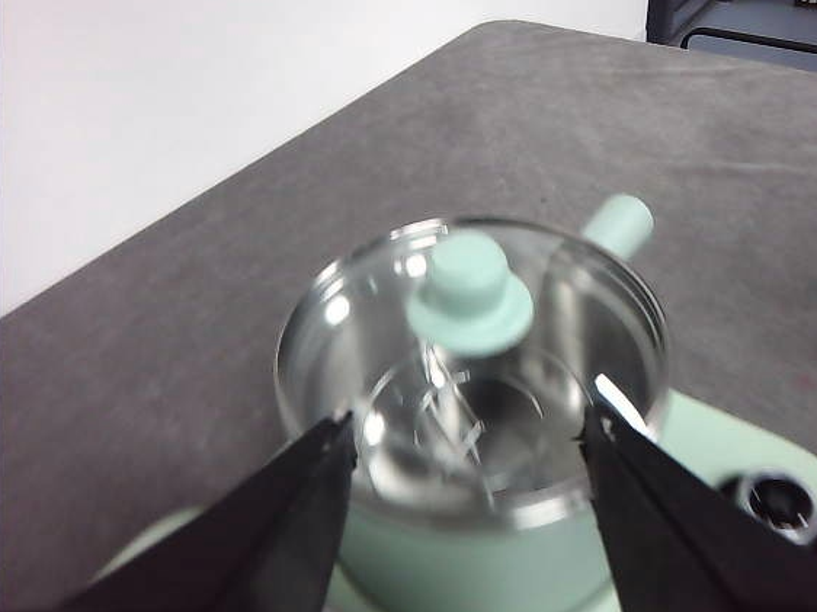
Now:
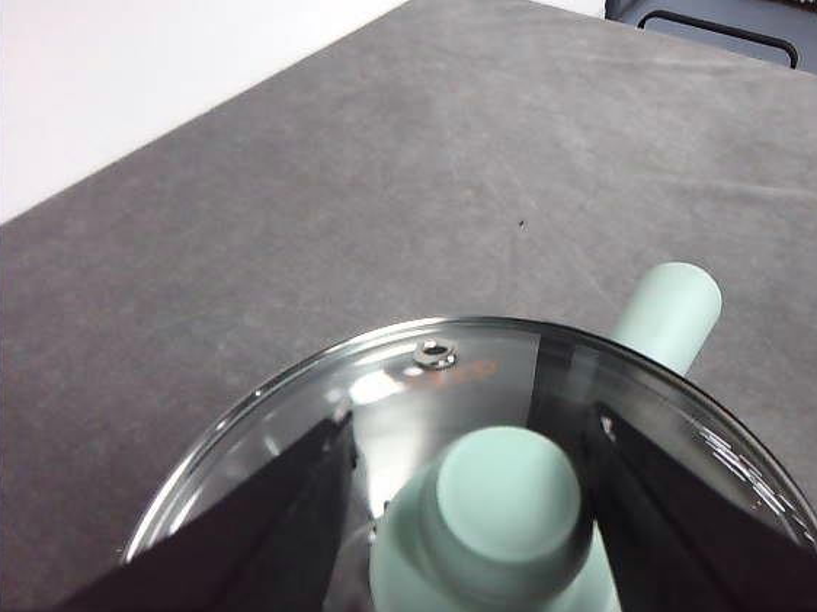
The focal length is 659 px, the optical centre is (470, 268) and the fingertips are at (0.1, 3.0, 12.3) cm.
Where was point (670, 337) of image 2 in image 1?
[612, 240]
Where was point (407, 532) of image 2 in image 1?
[424, 292]
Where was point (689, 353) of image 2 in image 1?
[625, 251]
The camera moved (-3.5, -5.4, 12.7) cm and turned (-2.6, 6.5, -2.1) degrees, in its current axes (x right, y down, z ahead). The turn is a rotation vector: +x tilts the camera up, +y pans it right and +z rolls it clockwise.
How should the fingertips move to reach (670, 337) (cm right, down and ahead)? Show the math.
Same point in image 1: (612, 240)
Lens distortion: small
With the camera's turn undone = (612, 240) rotated by (2.6, -6.5, 2.1) degrees = (537, 214)
Parallax in x = 537 - 670 = -133 px
Pixels from centre = 537 - 470 = 67 px
Depth = (focal length · move right - pixels from centre · move ahead) / parallax = (659 · (-3.5) - 67 · 12.7) / (-133) = (-2306.5 - 850.9) / (-133) = -3157.4 / (-133) = 23.7 cm
Right of the camera = (x - centre x) · depth / focal length = (670 - 470) · 23.7 / 659 = 7.2 cm
Down from the camera = (y - centre y) · depth / focal length = (337 - 268) · 23.7 / 659 = 2.5 cm
Offset = (right, down, depth) - fingertips = (7.2, 2.5, 23.7) - (0.1, 3.0, 12.3) = (7.1, -0.5, 11.4) cm
If I closed now, would that point be between the fingertips? no
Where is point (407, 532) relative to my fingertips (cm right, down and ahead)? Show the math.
Same point in image 1: (424, 292)
Lens distortion: small
With the camera's turn undone = (424, 292) rotated by (2.6, -6.5, 2.1) degrees = (348, 259)
Parallax in y = 259 - 532 = -273 px
Pixels from centre = 259 - 268 = -9 px
Depth = (focal length · move down - pixels from centre · move ahead) / parallax = (659 · (-5.4) - (-9) · 12.7) / (-273) = (-3558.6 - (-114.3)) / (-273) = -3444.3 / (-273) = 12.6 cm
Right of the camera = (x - centre x) · depth / focal length = (407 - 470) · 12.6 / 659 = -1.2 cm
Down from the camera = (y - centre y) · depth / focal length = (532 - 268) · 12.6 / 659 = 5.0 cm
Offset = (right, down, depth) - fingertips = (-1.2, 5.0, 12.6) - (0.1, 3.0, 12.3) = (-1.3, 2.0, 0.3) cm
If I closed now, would that point be between the fingertips? no
